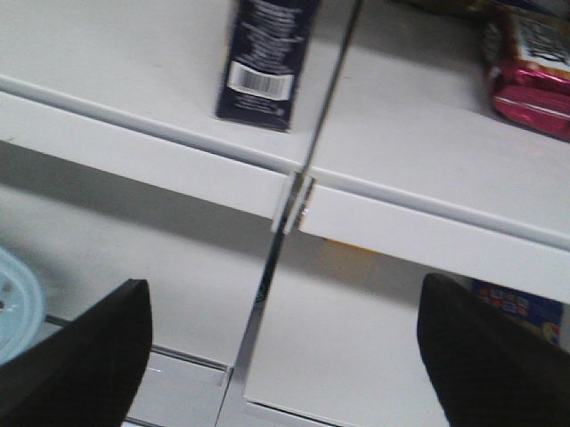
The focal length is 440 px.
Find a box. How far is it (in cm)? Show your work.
Pixel: (263, 58)
Edges: (228, 50), (301, 66)
Apparent span = √((301 - 228)² + (66 - 50)²) = 75 px
Physical span ≈ 3.6 cm
Depth = focal length · physical span / apparent span = 440 · 3.6 / 75 = 21.1 cm
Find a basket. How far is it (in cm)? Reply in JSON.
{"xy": [18, 303], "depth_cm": 36.5}
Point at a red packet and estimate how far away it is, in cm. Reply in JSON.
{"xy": [530, 72], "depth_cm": 25.7}
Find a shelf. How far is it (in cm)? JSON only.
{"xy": [117, 72], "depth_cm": 25.9}
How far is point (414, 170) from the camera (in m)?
0.240
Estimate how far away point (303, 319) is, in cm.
50.5
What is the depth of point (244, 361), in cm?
47.0
